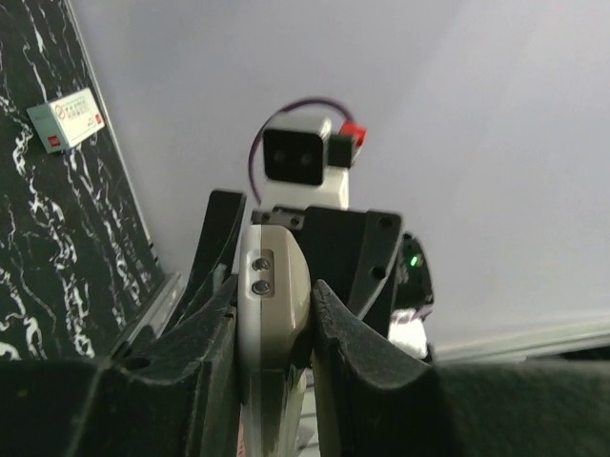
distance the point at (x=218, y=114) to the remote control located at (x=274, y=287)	674 millimeters.
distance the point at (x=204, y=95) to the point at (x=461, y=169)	483 millimeters.
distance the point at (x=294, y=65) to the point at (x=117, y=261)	436 millimeters.
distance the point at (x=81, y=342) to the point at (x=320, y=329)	488 millimeters.
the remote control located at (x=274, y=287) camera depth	113 millimeters.
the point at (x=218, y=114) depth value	734 millimeters.
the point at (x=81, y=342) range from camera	483 millimeters.
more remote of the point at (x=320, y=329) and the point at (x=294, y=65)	The point at (x=294, y=65).
